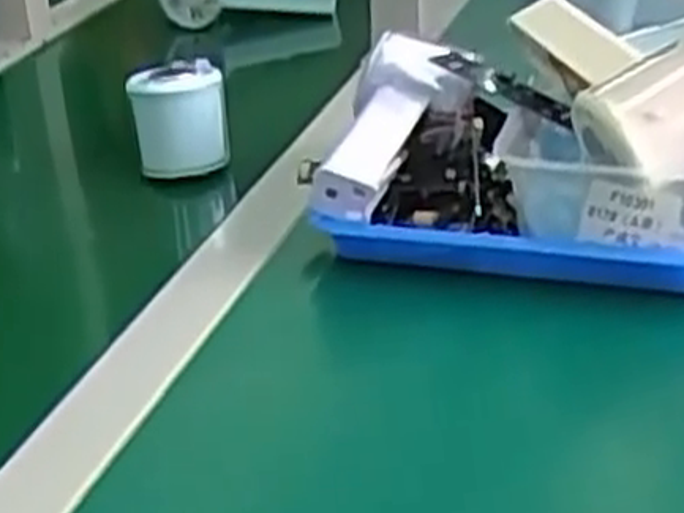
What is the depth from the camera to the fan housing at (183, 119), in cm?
70.2
